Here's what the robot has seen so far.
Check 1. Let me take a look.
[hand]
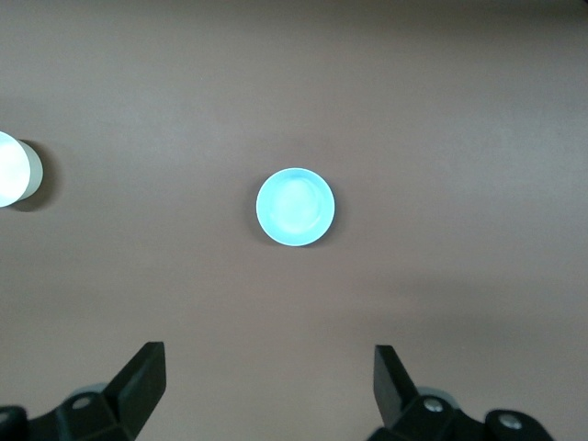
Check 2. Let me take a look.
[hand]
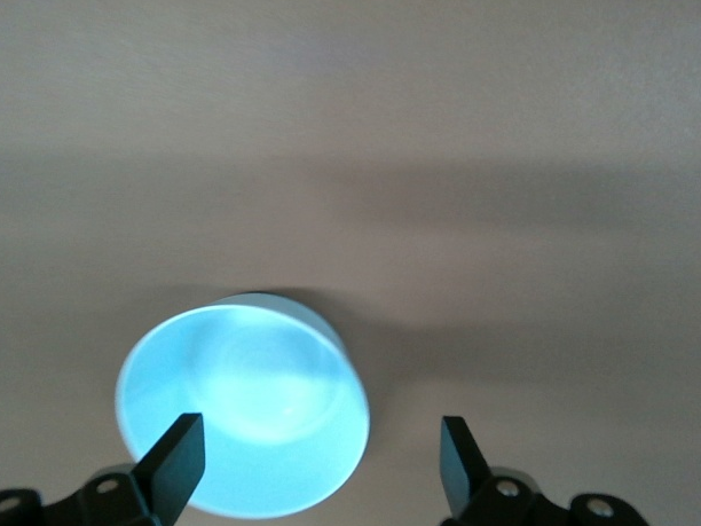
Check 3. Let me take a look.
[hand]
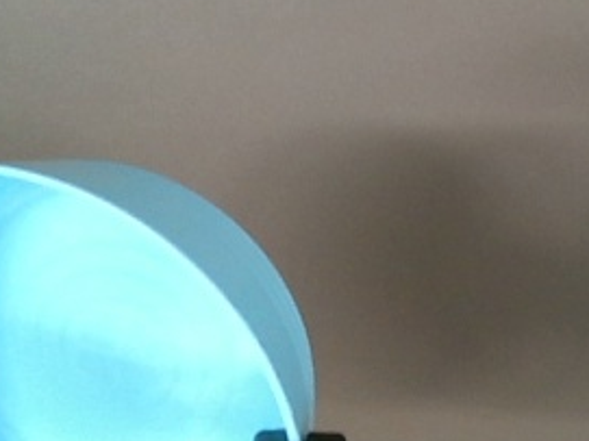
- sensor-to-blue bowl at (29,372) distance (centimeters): 21.1
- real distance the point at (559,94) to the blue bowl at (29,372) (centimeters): 21.1
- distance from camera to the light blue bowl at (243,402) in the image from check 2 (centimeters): 25.3
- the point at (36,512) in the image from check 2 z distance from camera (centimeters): 9.9
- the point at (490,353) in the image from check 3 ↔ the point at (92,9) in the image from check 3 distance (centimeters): 21.7
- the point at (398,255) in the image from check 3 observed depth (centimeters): 34.7
